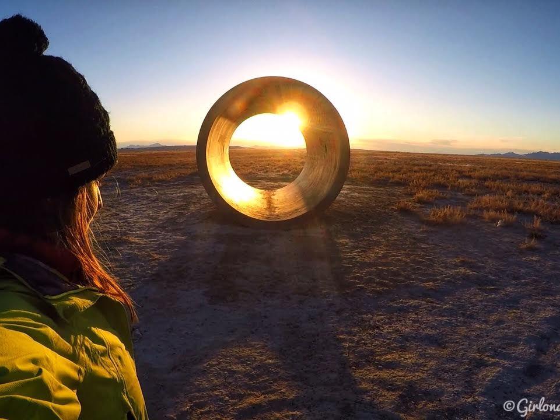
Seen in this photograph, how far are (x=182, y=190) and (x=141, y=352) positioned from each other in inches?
338

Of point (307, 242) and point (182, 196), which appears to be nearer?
point (307, 242)

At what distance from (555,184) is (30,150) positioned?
70.4 ft

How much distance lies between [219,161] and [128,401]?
7573mm

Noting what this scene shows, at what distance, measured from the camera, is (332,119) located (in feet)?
23.7

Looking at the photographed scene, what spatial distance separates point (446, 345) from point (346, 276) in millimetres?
1823

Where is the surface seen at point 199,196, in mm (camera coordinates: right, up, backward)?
(-2320, 393, -10747)

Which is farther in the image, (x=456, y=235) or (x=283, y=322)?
(x=456, y=235)

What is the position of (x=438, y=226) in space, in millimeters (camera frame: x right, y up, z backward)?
(3453, -350, -8322)

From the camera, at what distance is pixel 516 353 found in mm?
3927

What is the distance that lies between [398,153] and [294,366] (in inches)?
2866

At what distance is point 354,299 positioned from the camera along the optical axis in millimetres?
4969

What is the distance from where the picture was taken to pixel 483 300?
5.11 m

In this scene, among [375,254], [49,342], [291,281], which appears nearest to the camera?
[49,342]

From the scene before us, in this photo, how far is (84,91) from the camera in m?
1.44

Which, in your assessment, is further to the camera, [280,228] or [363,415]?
[280,228]

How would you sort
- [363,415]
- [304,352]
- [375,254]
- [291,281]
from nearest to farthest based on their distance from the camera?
[363,415], [304,352], [291,281], [375,254]

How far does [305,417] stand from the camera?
303cm

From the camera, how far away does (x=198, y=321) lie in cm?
437

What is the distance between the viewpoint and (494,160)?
50.7 metres

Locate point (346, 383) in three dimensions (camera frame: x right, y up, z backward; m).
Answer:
(0.60, -1.56, -3.41)

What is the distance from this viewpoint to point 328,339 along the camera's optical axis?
4074 millimetres

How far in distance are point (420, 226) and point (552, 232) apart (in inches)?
107
